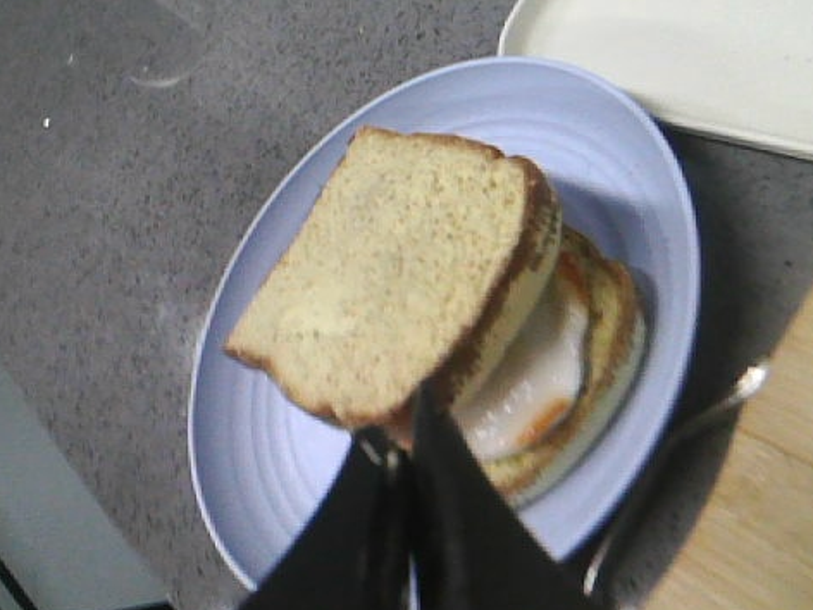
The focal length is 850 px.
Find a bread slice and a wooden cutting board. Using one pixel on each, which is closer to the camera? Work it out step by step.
Bread slice: at (419, 264), depth: about 26.9 cm
Wooden cutting board: at (808, 574), depth: about 21.2 cm
Comparison: 21.2 < 26.9
Answer: wooden cutting board
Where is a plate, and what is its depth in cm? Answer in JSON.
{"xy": [266, 462], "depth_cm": 35.2}
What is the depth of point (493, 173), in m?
0.267
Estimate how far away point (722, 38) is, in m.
0.308
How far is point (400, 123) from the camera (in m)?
0.362
